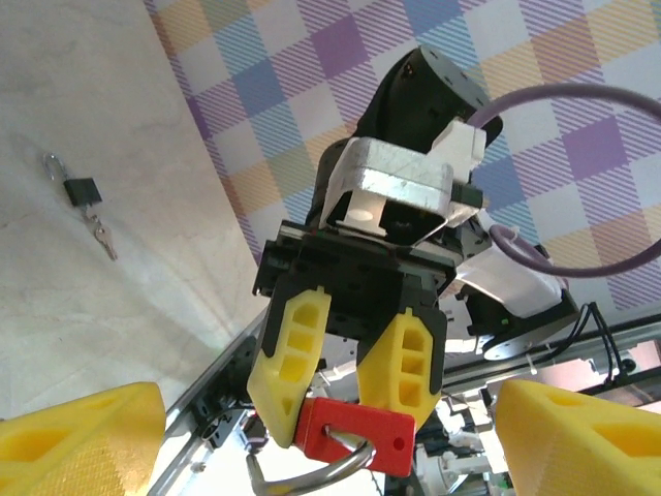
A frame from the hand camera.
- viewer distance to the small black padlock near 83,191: 433 millimetres
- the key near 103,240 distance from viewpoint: 448 millimetres
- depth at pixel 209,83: 819 millimetres
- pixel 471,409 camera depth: 825 millimetres
